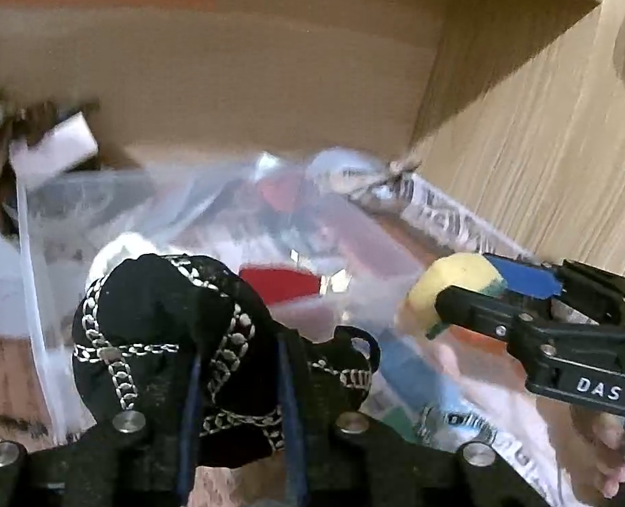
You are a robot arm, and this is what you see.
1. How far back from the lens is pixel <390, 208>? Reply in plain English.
From the lens, pixel <390, 208> is about 54.6 centimetres away.
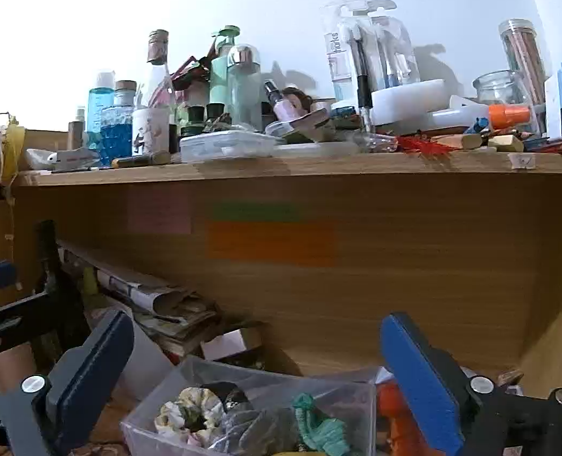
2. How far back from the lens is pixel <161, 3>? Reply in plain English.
From the lens, pixel <161, 3> is about 52.8 centimetres away.
